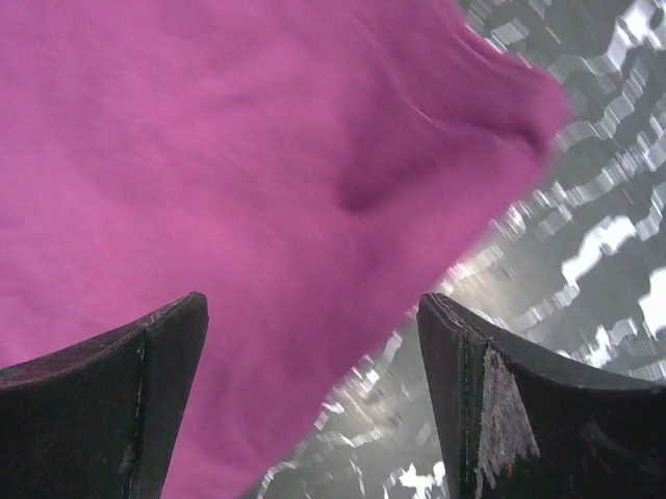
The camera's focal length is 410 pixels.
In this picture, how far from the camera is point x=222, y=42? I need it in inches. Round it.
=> It's about 8in away.
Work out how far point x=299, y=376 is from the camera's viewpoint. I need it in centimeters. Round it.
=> Maybe 21cm.
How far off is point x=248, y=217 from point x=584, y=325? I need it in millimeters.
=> About 219mm apart.
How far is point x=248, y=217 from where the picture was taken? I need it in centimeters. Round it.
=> The camera is 22cm from point x=248, y=217.
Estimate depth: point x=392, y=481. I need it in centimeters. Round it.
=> Looks like 27cm.
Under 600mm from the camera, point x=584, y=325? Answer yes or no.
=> Yes
